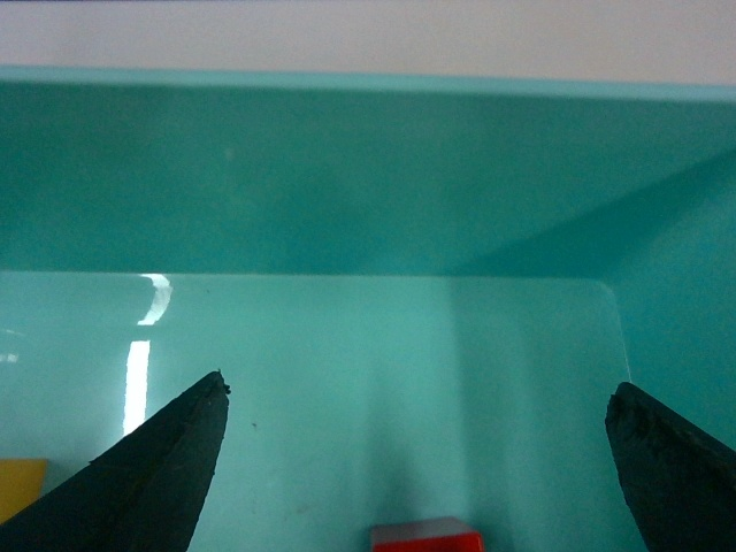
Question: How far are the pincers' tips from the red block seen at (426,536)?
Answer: 5.9 centimeters

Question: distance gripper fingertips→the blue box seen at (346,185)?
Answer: 6.4 centimeters

